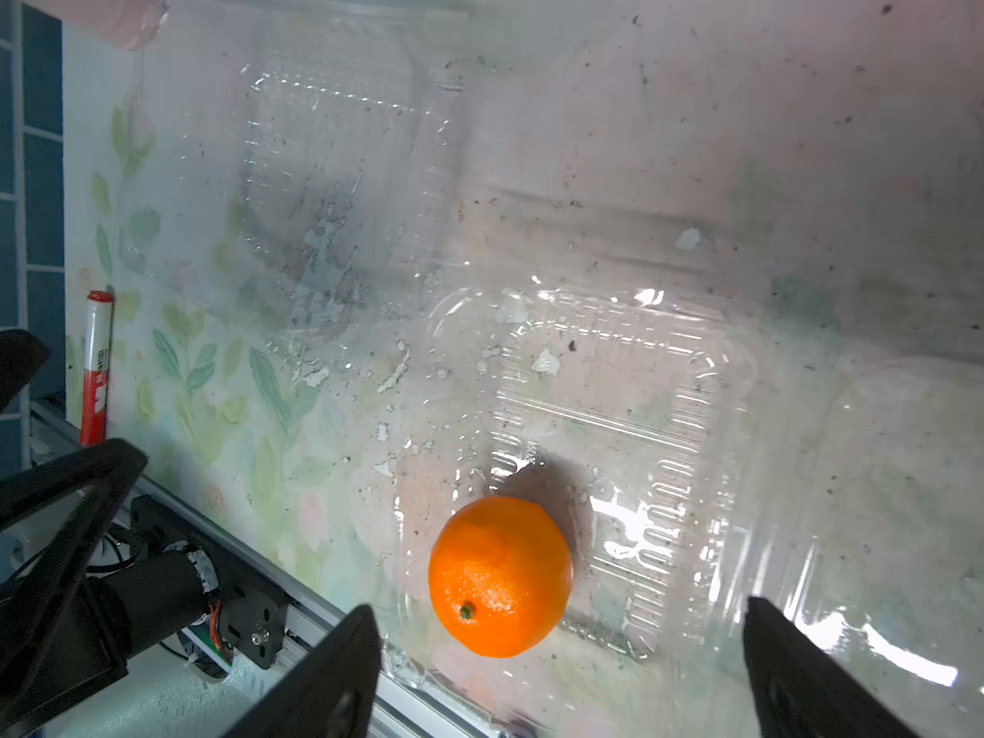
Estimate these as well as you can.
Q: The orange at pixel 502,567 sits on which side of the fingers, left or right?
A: In the photo, the orange at pixel 502,567 is found to the left of the gripper.
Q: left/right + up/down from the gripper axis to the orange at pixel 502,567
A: In gripper coordinates, pointing the fingers straight at the orange at pixel 502,567 calls for a shift of 2.3 cm to the left and 7.3 cm down.
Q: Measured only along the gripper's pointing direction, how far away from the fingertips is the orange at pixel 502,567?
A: For the fingertips to be even with the orange at pixel 502,567, the arm must advance 7.5 cm.
